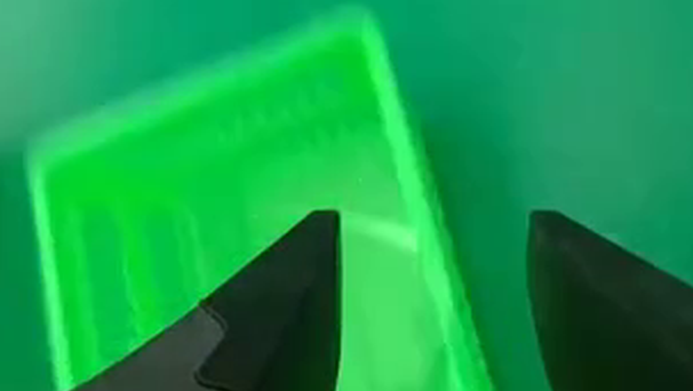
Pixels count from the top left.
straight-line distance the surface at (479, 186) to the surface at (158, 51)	5.4 inches.
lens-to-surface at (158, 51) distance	11.2 inches.
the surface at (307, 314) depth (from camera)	3.1 inches.
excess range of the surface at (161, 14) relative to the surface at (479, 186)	2.2 inches.
